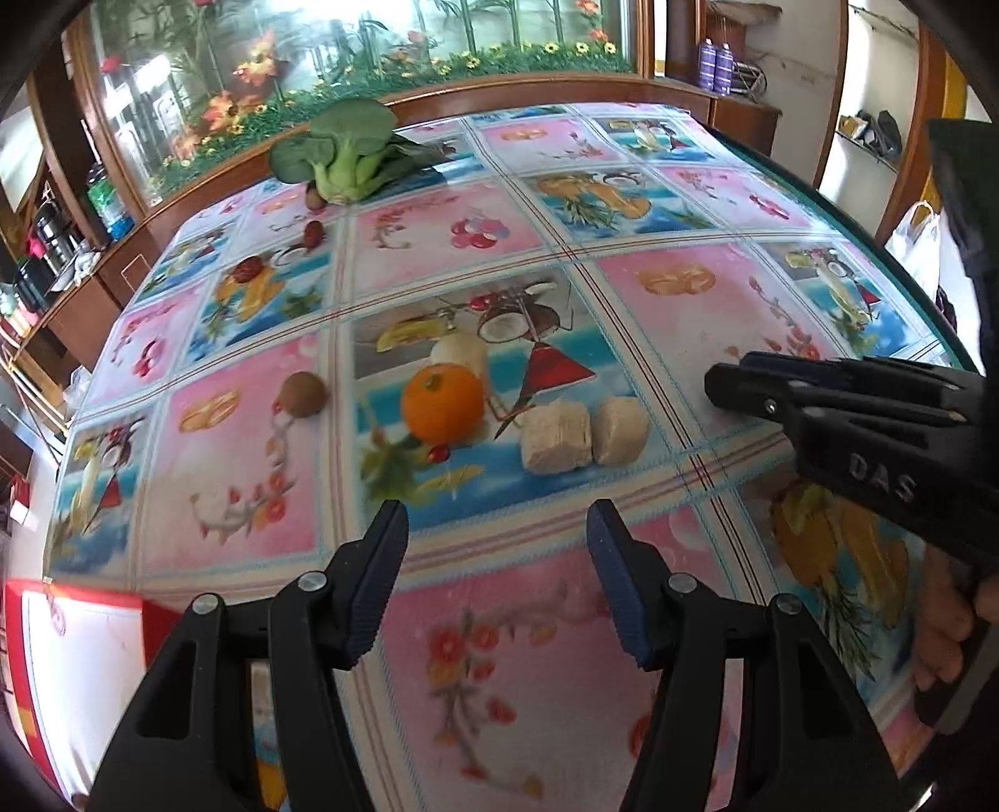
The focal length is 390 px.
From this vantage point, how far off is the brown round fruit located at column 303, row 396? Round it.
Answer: Around 16 cm
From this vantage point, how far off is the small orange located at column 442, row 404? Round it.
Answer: Around 14 cm
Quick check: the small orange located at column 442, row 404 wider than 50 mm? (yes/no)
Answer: No
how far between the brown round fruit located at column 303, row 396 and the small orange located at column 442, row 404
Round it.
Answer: Around 7 cm
